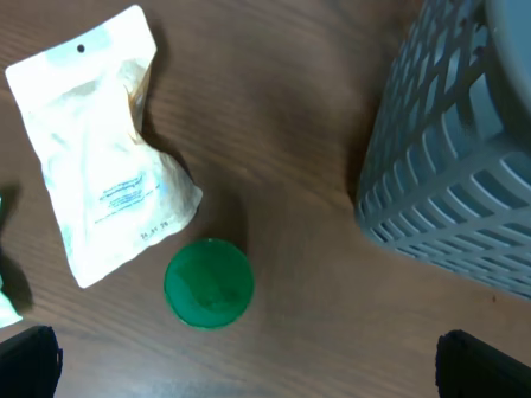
Suppose the image were accidentally flipped horizontally. Would the white pouch at column 123, row 193 then show up to the right or left of the green plastic lid at column 208, row 276? Right
Nudging the white pouch at column 123, row 193 sideways with fingers on its left side in the camera's view: toward the gripper or away from the gripper? Toward the gripper
